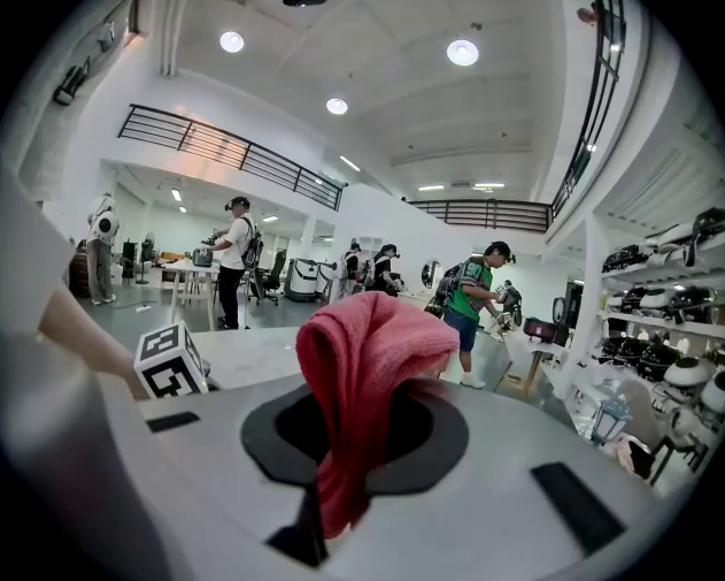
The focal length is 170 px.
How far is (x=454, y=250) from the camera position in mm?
2975

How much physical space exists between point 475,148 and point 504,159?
104.7cm

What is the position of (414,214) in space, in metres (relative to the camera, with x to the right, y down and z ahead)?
(1.094, -1.595, 3.358)

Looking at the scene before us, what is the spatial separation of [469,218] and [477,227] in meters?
0.345

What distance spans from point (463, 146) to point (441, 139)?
0.723m

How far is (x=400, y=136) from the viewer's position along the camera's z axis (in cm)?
418.1

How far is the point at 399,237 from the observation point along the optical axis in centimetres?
355.2

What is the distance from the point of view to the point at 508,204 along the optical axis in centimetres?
332.5

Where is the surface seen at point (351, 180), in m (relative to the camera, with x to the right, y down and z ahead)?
(-0.461, -4.386, 6.103)

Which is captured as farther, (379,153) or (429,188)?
(429,188)

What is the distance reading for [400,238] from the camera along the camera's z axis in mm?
3538

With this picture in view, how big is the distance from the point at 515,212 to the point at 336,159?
19.172 feet

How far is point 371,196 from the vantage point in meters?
3.858

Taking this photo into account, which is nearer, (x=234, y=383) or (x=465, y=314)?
(x=234, y=383)

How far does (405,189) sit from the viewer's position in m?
6.924

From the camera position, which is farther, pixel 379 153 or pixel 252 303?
pixel 379 153

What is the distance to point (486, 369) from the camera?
82.30 inches

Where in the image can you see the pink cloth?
(368, 351)
